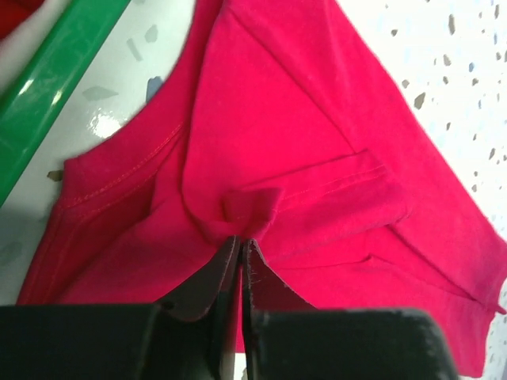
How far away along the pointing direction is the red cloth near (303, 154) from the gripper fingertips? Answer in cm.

Around 9.1 cm

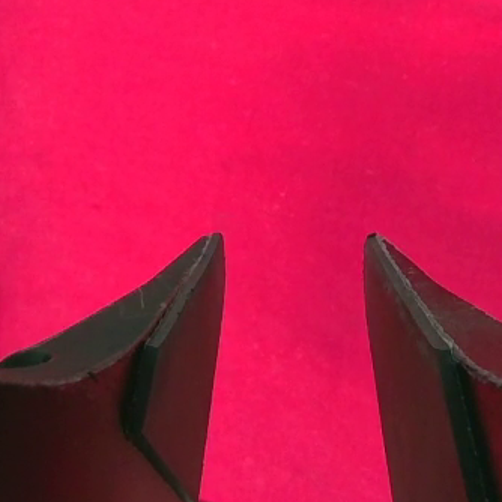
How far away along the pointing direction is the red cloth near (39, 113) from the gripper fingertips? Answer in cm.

Around 12.2 cm

